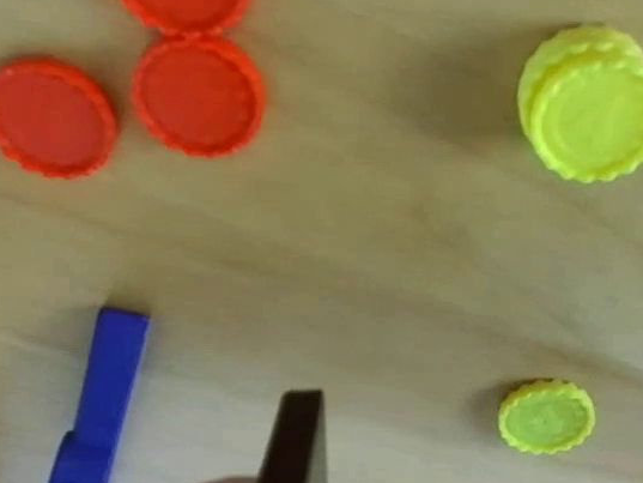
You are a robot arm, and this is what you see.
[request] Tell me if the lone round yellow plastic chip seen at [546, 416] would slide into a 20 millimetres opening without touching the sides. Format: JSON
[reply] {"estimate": false}
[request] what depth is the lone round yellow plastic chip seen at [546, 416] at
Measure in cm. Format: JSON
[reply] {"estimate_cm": 29.5}
